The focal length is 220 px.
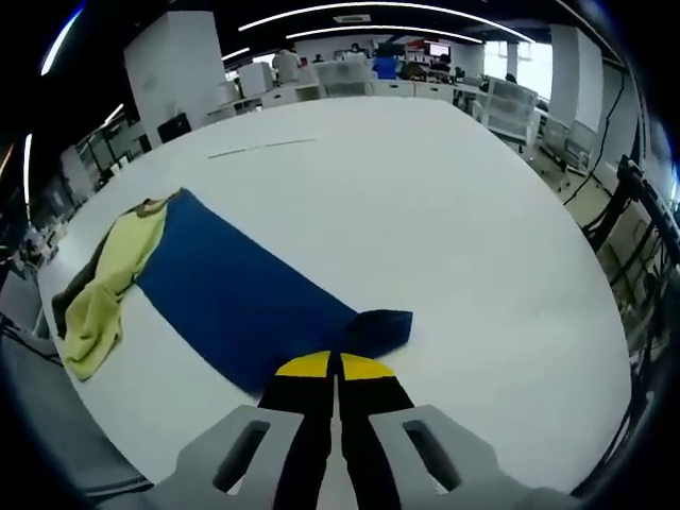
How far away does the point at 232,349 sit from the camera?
0.140 meters

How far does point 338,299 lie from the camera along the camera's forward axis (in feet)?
0.535

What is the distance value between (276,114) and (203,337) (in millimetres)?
815

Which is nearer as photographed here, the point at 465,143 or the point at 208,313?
the point at 208,313

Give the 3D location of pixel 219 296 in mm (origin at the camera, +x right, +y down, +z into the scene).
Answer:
(-101, 36, 173)

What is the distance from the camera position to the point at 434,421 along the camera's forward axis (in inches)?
1.95

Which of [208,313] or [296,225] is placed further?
[296,225]

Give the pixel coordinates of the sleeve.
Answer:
(99, 316)

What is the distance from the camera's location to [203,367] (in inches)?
5.27

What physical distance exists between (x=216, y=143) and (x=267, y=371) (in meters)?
0.676

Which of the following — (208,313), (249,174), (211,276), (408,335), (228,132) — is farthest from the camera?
(228,132)

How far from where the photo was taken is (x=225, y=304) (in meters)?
0.167

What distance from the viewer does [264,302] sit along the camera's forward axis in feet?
0.542

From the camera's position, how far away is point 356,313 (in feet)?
0.501

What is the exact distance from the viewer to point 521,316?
128mm

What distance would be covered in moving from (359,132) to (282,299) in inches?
15.46

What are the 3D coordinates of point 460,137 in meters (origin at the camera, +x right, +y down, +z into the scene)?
(0.263, -0.251, 0.378)

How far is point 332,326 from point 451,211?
0.565 feet
